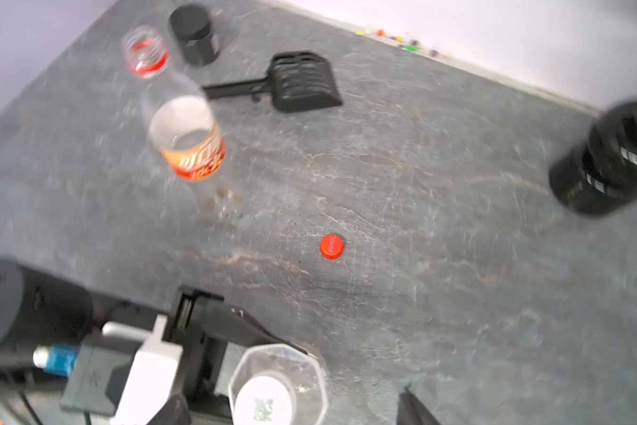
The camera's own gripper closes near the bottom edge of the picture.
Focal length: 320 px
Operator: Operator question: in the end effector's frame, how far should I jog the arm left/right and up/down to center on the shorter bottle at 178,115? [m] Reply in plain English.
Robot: In gripper coordinates, pointing the fingers straight at the shorter bottle at 178,115 calls for a shift of 0.098 m left and 0.051 m up.
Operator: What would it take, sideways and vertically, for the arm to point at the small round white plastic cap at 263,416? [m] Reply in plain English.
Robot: The planar move that aligns the end effector with the small round white plastic cap at 263,416 is 0.014 m left and 0.057 m down.
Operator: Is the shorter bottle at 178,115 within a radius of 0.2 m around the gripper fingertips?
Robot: No
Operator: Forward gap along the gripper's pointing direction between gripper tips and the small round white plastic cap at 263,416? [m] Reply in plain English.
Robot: In the pointing direction, the distance still to close between the jaws and the small round white plastic cap at 263,416 is 0.040 m.
